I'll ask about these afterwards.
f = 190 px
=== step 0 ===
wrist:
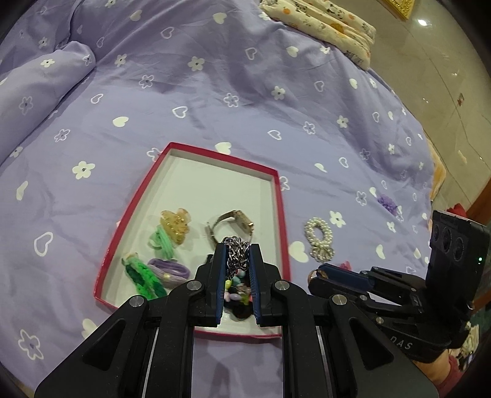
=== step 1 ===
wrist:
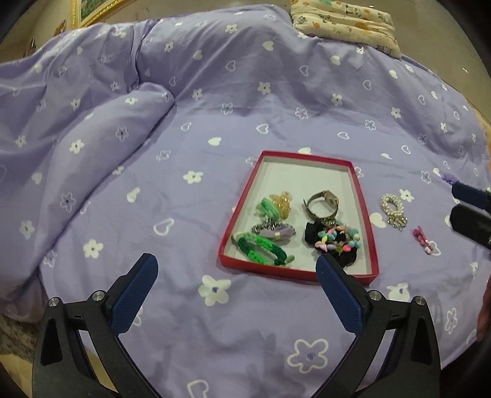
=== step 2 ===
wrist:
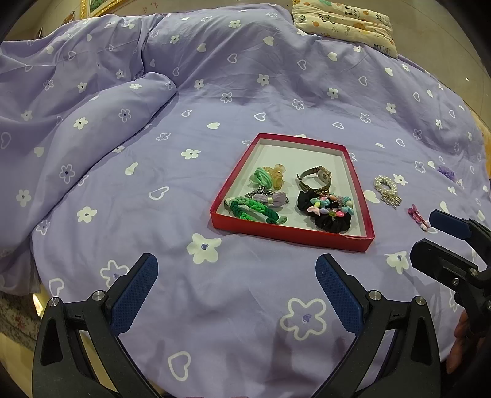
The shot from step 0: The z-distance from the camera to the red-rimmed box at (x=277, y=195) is 32 cm.
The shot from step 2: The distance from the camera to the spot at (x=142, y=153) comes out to 42 cm.
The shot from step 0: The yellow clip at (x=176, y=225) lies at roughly 22 cm from the camera.
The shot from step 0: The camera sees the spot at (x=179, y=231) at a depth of 22 cm.
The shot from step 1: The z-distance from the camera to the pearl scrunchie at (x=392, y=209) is 27 cm.
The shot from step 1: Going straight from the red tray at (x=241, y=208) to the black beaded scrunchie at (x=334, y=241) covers 15 cm.
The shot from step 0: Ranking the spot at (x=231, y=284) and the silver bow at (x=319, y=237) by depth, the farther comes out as the silver bow at (x=319, y=237).
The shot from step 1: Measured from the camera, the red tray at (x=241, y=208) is 31 cm away.
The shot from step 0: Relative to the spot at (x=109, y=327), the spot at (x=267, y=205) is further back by 28 cm.
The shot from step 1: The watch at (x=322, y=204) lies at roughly 31 cm from the camera.
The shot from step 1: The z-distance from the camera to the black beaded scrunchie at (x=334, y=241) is 23 cm.
